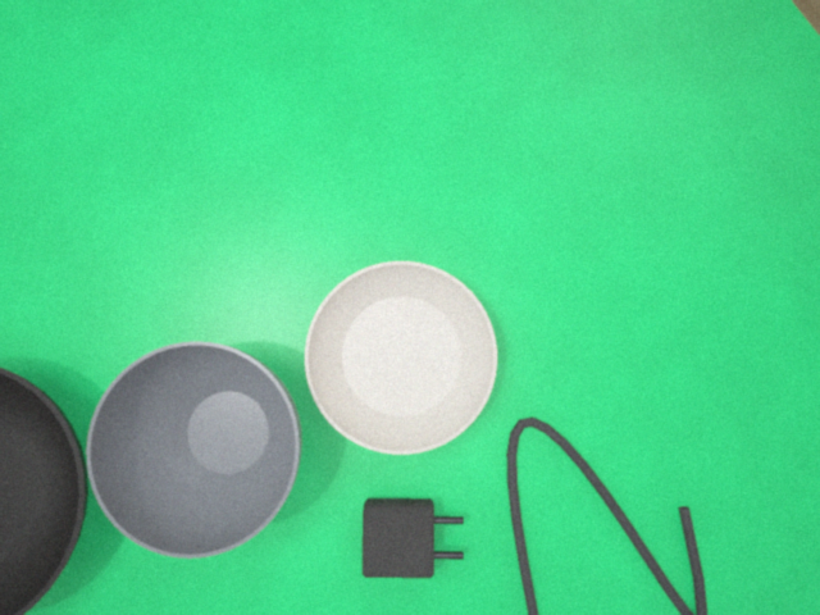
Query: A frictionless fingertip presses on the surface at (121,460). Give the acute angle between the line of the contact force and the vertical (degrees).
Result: 69
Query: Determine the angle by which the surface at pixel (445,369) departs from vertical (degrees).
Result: 90
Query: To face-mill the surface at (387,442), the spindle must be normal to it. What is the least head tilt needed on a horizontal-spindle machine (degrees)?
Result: 32
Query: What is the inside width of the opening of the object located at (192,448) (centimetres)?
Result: 10.1
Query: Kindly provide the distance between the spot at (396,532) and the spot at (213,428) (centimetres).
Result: 12.1
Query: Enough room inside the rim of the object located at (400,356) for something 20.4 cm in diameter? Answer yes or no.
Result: no
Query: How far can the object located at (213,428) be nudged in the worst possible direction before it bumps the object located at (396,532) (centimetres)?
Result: 4.4
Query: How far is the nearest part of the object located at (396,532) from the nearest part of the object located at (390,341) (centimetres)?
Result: 3.1
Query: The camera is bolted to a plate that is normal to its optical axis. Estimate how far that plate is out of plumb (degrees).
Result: 85
